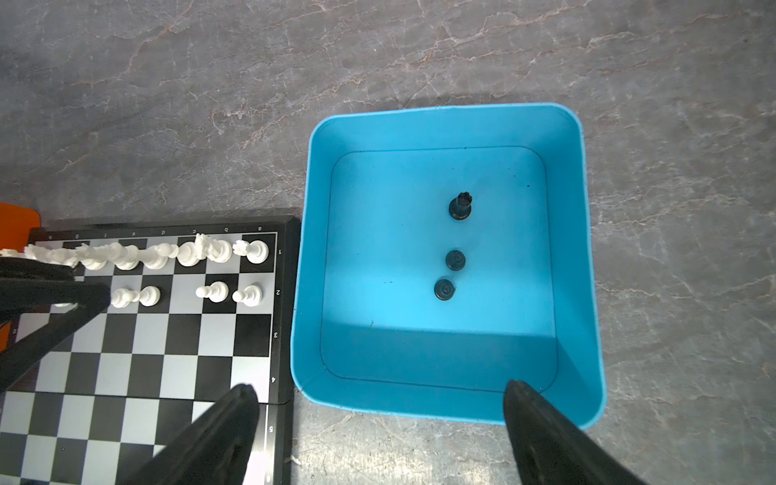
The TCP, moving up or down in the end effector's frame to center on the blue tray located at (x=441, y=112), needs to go 0.08 m up.
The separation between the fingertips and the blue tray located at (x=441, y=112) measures 0.17 m.
